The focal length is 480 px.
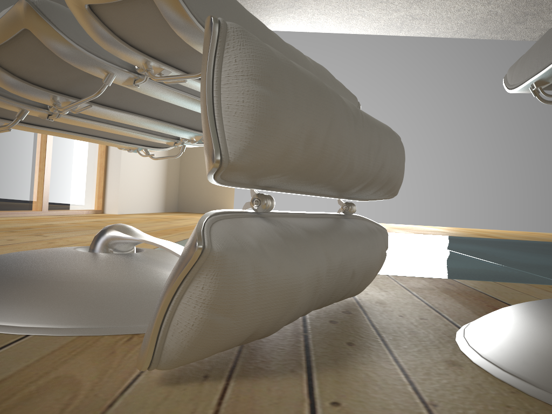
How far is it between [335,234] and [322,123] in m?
0.21

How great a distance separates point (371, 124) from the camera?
627mm

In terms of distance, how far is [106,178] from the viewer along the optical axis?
4.18 meters

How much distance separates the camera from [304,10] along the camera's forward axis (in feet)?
18.3

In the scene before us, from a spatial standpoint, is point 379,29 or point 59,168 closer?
point 59,168

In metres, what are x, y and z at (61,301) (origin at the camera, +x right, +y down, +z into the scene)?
(-0.25, 0.13, 0.56)

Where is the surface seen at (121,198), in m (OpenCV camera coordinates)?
(-1.37, 0.05, 4.22)

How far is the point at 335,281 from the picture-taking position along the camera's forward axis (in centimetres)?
59

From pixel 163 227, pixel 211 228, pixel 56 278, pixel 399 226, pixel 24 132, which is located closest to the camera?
pixel 211 228

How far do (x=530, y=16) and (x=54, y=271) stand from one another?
6.12m

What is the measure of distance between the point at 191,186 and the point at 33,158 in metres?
3.24

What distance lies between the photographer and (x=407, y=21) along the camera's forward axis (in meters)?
5.75

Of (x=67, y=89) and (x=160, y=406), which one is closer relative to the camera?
(x=160, y=406)

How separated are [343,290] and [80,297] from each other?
13.1 inches

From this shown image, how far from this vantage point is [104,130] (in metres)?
0.78

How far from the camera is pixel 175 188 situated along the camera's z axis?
20.1 feet

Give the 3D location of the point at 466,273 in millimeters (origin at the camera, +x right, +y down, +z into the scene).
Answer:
(511, 217, 1281)

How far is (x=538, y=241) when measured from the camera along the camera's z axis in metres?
3.49

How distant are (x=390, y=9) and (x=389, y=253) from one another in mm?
4432

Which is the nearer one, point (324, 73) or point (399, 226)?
point (324, 73)

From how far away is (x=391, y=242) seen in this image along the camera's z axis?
242 cm

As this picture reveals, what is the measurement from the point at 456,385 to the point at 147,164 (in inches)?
187

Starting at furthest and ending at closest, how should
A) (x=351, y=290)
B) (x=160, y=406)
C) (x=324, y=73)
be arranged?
(x=324, y=73), (x=351, y=290), (x=160, y=406)
